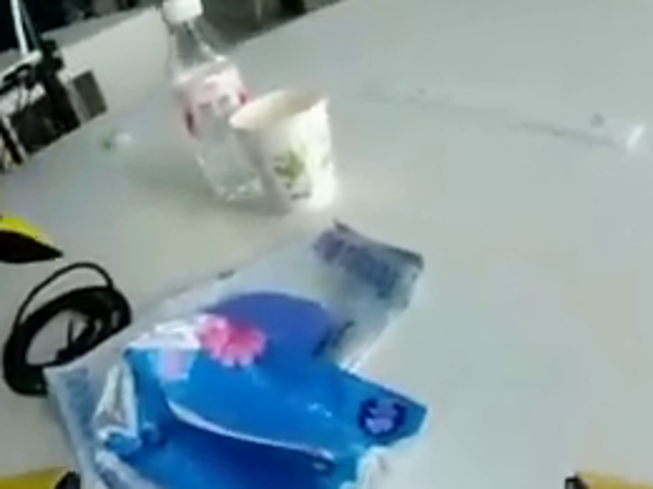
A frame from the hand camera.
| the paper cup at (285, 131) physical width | 6cm. |
